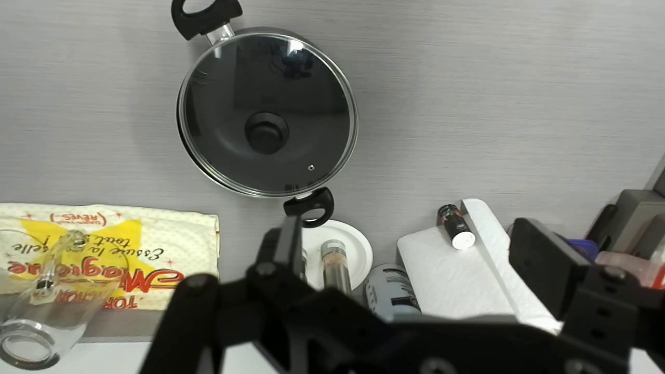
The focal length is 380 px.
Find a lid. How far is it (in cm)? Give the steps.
Position in the image: (223, 150)
Edge pixels: (205, 53), (329, 178)
Span in the image = √((329 - 205)² + (178 - 53)²) = 176 px
Real span ≈ 24.1 cm
Depth = focal length × real span / span in the image = 380 × 24.1 / 176 = 52.0 cm
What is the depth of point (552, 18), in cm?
58.8
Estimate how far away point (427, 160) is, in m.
0.706
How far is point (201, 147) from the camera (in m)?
0.550
